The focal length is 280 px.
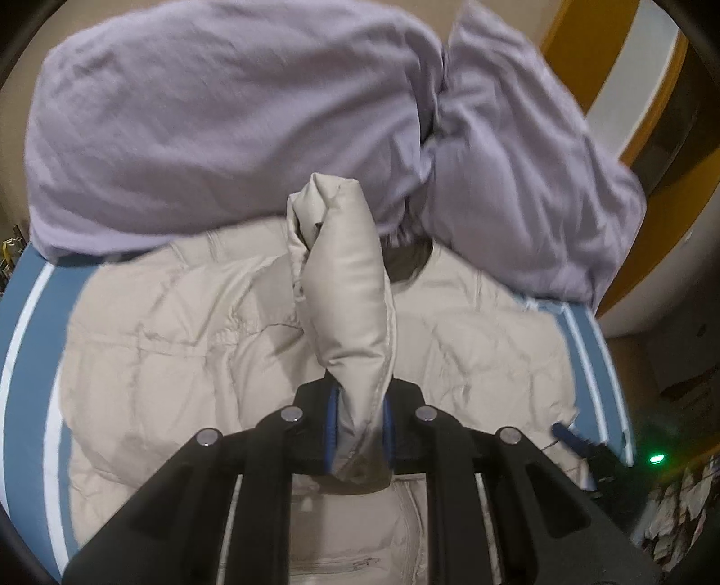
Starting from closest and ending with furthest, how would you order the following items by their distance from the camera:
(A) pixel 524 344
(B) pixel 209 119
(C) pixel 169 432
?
(C) pixel 169 432, (B) pixel 209 119, (A) pixel 524 344

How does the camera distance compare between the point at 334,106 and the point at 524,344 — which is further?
the point at 524,344

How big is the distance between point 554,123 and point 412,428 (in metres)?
0.390

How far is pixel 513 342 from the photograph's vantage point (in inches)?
12.97

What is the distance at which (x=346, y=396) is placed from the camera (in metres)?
0.091

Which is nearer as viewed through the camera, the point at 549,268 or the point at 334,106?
the point at 334,106

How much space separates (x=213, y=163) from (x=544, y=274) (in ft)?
1.619

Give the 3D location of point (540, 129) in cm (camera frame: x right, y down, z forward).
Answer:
(23.0, -20.8, 24.7)

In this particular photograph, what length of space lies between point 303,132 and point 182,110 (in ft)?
0.419

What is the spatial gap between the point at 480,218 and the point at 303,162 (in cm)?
22.7

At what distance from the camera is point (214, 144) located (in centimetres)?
21.2

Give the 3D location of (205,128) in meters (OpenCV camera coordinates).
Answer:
(-0.147, -0.158, 0.199)

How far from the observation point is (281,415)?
0.256 feet

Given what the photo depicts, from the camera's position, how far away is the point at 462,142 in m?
0.281

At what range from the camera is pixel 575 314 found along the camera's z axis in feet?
1.527

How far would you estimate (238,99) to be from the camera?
0.193m

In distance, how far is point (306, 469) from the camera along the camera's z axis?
0.064 metres

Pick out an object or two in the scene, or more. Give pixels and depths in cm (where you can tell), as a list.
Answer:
- puffer jacket [189, 351]: 21.2 cm
- bed [41, 315]
- collar [405, 266]: 35.3 cm
- zipper [412, 527]: 15.8 cm
- crumpled lilac duvet [216, 117]: 19.7 cm
- green light [656, 459]
